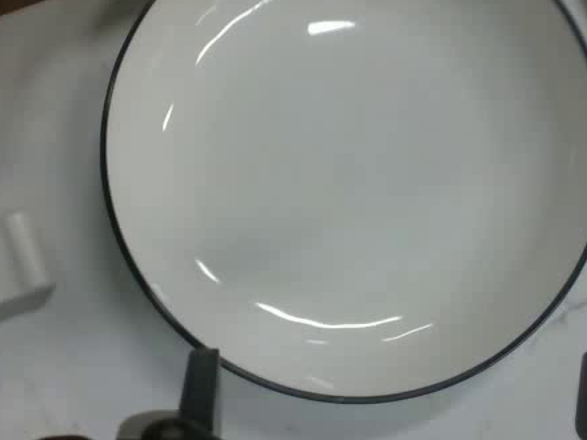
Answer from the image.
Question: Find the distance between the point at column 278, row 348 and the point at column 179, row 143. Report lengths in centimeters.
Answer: 8.7 cm

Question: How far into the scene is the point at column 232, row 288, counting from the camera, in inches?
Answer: 12.0 in or so.

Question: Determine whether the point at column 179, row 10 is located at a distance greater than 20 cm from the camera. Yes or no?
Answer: yes

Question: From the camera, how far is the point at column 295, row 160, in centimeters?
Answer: 31.6 cm, roughly.

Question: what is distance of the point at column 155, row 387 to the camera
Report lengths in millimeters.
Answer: Roughly 304 mm from the viewpoint.

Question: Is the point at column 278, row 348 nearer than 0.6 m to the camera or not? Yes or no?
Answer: yes

